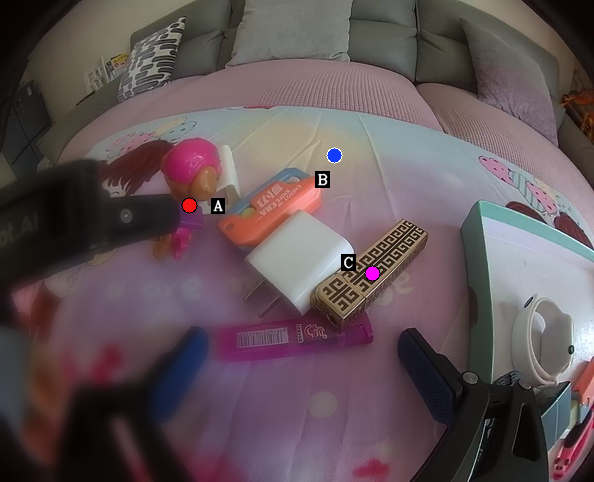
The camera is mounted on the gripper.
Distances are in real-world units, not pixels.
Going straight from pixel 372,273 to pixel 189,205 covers one hundred fourteen millimetres.
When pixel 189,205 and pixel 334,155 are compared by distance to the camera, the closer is pixel 189,205.
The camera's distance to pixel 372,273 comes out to one hundred eight millimetres.
